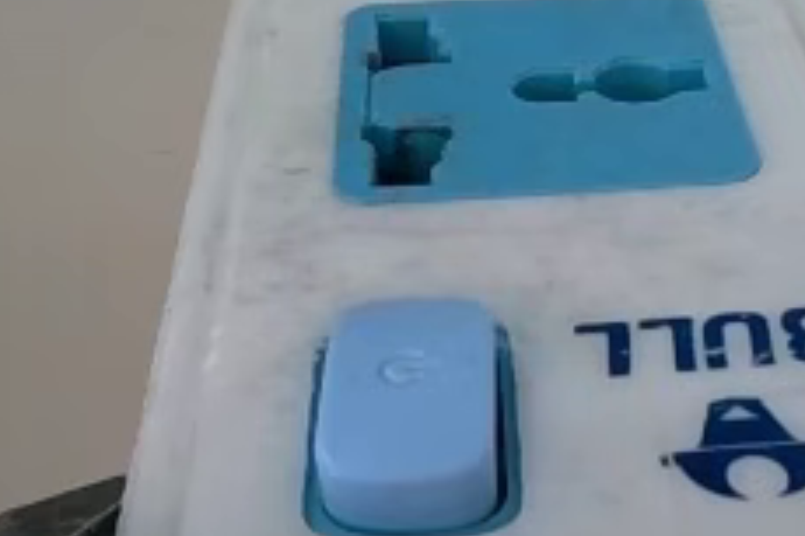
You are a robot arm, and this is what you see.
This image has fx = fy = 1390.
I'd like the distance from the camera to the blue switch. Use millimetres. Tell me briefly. Looks like 79mm.
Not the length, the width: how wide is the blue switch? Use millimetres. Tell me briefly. Close to 11mm.
